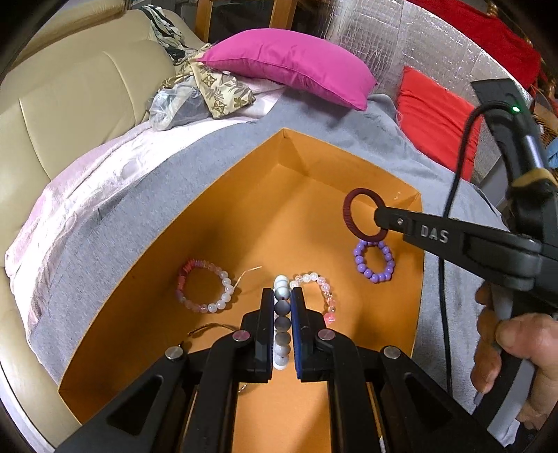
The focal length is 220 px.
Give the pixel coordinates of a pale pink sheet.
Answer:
[80,188]

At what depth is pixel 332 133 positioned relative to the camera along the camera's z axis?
41.1 cm

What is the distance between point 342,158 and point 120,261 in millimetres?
289

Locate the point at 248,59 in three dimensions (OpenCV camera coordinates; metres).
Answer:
(-0.063, -0.379, 0.329)

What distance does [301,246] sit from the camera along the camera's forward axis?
22.1 cm

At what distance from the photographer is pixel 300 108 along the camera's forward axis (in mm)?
422

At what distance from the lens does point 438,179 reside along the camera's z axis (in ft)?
1.367

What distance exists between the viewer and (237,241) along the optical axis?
21.3cm

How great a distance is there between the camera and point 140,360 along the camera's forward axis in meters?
0.129

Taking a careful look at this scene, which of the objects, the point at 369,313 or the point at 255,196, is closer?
the point at 369,313

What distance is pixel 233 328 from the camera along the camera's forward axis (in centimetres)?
16.2

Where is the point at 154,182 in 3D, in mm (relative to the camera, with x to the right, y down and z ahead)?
(-169, -77, 250)

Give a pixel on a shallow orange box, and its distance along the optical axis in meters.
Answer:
(216, 223), 0.215 meters

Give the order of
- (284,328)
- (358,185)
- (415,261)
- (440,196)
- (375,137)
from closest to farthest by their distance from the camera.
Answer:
(284,328)
(415,261)
(358,185)
(440,196)
(375,137)

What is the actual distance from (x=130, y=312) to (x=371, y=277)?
226 millimetres

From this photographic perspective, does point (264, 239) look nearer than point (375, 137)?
Yes

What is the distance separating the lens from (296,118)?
415 mm

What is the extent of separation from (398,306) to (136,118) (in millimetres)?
594

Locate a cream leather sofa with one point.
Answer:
(63, 105)

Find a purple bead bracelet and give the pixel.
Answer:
(374, 261)

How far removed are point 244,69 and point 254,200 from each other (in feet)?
1.182
